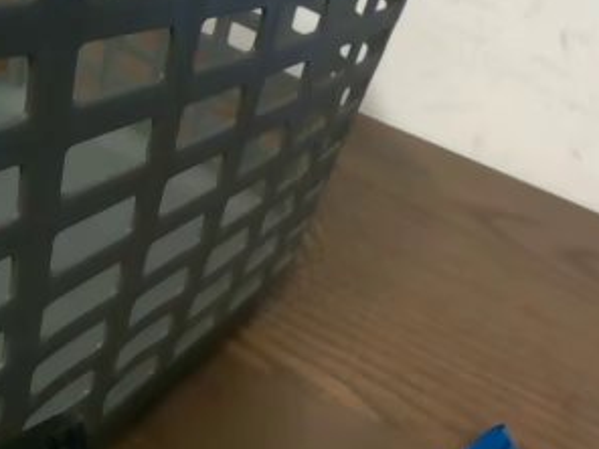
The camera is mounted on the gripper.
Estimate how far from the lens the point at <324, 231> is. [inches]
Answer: about 17.6in
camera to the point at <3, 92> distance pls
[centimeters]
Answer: about 40.9cm
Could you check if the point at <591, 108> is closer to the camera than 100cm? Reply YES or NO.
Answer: YES
